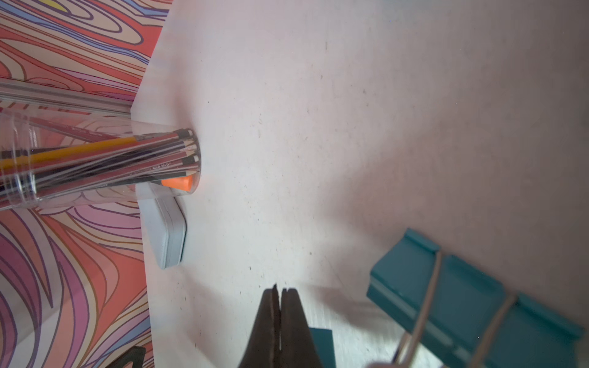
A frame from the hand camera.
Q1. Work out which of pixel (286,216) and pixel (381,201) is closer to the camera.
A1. It's pixel (381,201).

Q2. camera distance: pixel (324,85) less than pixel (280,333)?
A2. no

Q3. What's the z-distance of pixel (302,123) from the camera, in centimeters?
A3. Its depth is about 14.1 cm.

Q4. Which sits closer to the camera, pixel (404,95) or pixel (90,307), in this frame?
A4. The closer one is pixel (404,95).

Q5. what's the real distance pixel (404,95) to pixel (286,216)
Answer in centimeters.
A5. About 10.3 cm apart.

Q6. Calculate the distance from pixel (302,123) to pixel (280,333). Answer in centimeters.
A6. 11.3 cm or so.

